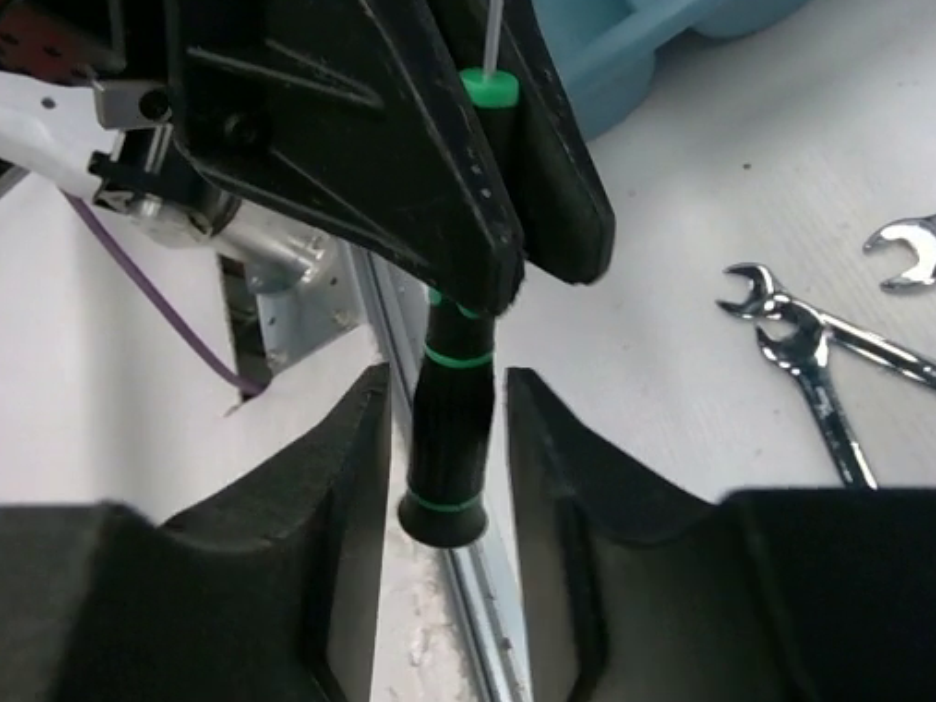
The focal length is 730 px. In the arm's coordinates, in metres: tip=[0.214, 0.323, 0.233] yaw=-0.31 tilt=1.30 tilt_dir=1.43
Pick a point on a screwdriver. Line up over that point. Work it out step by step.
Screwdriver: at (442, 514)
Spot straight below the gripper: (447, 383)
Error right in the picture ≈ -0.003 m
Error up in the picture ≈ -0.025 m
Picture right, in the arm's axes = (cos(yaw), sin(yaw)) = (cos(-0.31), sin(-0.31)) = (0.952, -0.305)
Picture up, in the arm's axes = (-sin(yaw), cos(yaw)) = (0.305, 0.952)
Move = error right × picture right + error up × picture up = -0.003 × (0.952, -0.305) + (-0.025) × (0.305, 0.952) = (-0.010, -0.023) m
Goal = tip + move = (0.214, 0.323) + (-0.010, -0.023) = (0.204, 0.300) m
Distance to move = √((-0.010)² + (-0.023)²) = 0.025 m
Lined up before the move (within 0.02 m)? 0.025 ≥ 0.02, so no
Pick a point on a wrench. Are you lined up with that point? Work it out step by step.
Wrench: at (935, 237)
Spot straight below the gripper: (447, 383)
Error right in the picture ≈ 0.112 m
Error up in the picture ≈ 0.105 m
Picture right, in the arm's axes = (cos(yaw), sin(yaw)) = (cos(-0.31), sin(-0.31)) = (0.952, -0.305)
Picture up, in the arm's axes = (-sin(yaw), cos(yaw)) = (0.305, 0.952)
Move = error right × picture right + error up × picture up = 0.112 × (0.952, -0.305) + 0.105 × (0.305, 0.952) = (0.139, 0.066) m
Goal = tip + move = (0.214, 0.323) + (0.139, 0.066) = (0.353, 0.389) m
Distance to move = √(0.139² + 0.066²) = 0.154 m
Lined up (within 0.02 m)? 0.154 ≥ 0.02, so no
